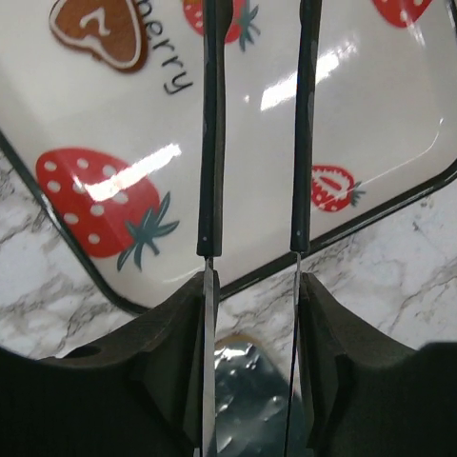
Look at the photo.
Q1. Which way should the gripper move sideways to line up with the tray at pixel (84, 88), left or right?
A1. left

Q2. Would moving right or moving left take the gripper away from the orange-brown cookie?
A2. right

